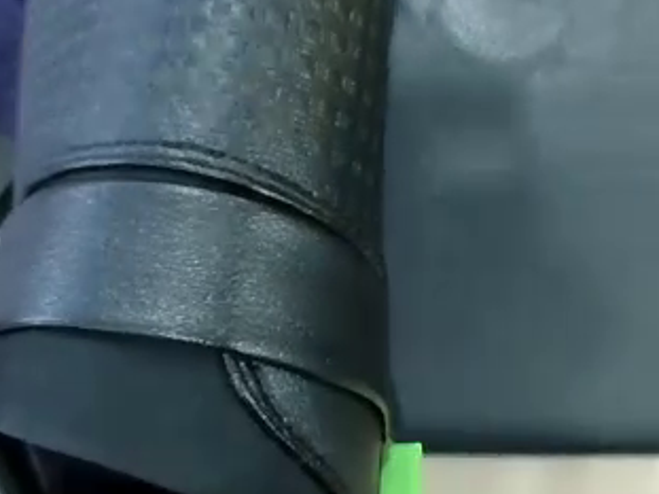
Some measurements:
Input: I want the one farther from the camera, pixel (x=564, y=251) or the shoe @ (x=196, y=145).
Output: Pixel (x=564, y=251)
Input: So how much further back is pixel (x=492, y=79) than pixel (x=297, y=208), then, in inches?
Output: Approximately 5.7 inches
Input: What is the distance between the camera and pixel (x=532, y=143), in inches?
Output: Approximately 10.1 inches
